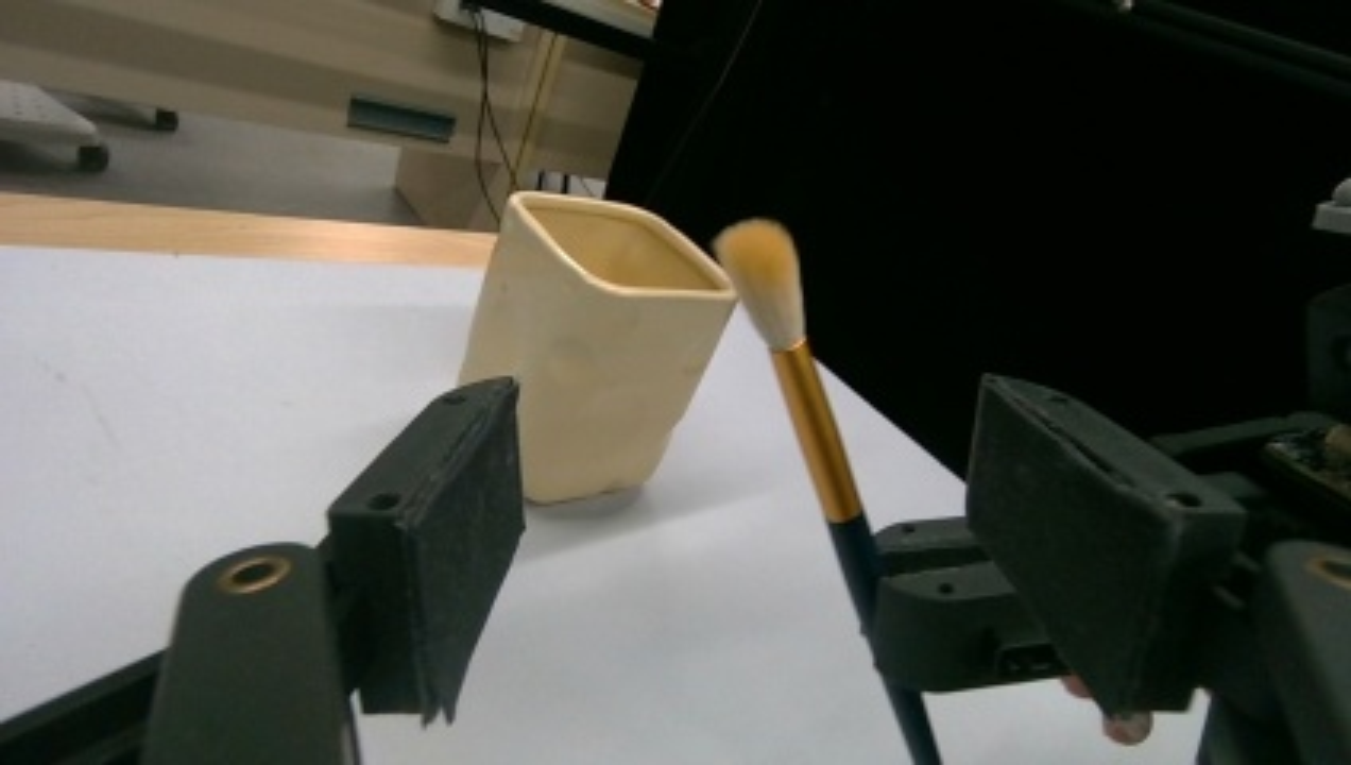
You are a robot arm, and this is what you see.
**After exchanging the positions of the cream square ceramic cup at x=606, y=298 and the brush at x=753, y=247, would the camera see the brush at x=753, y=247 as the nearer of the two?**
no

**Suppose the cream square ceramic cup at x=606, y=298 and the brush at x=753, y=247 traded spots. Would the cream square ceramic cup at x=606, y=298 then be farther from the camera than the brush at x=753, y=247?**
no

